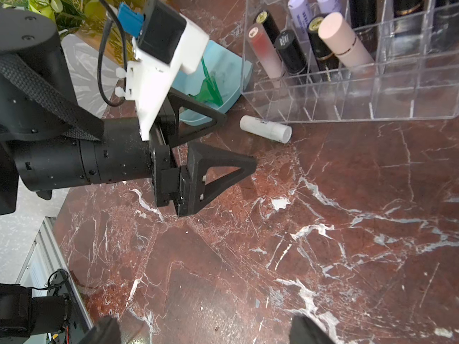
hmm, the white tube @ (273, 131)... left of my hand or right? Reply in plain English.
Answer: I'm going with right.
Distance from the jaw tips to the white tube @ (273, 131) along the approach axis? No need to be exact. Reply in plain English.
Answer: Still 22 cm.
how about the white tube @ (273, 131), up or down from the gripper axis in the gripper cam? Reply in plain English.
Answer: Up, in the image.
